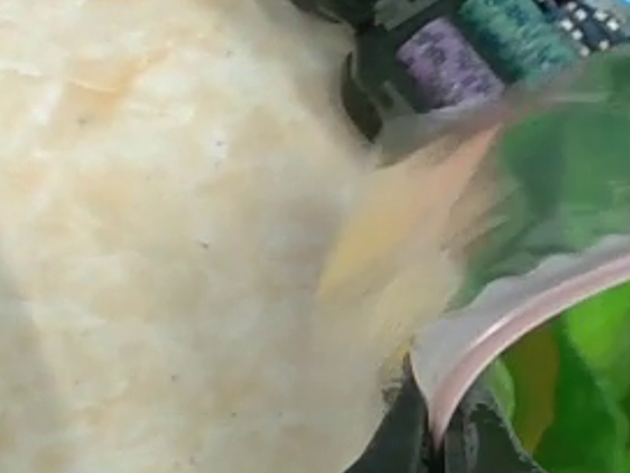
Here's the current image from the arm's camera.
[INFO] distance the surface at (163, 219) to the surface at (142, 56): 90 millimeters
[INFO] lens-to-surface at (276, 464) distance: 469 millimeters
[INFO] Euclidean the surface at (1, 179)–the surface at (255, 142): 124 millimeters
[INFO] the surface at (255, 142) camera distance: 529 millimeters
[INFO] the surface at (1, 179) depth: 483 millimeters
[INFO] est. distance the surface at (276, 464) to the surface at (24, 439): 110 millimeters
[INFO] viewer distance to the surface at (142, 56): 529 millimeters
[INFO] the surface at (163, 219) depth value: 499 millimeters
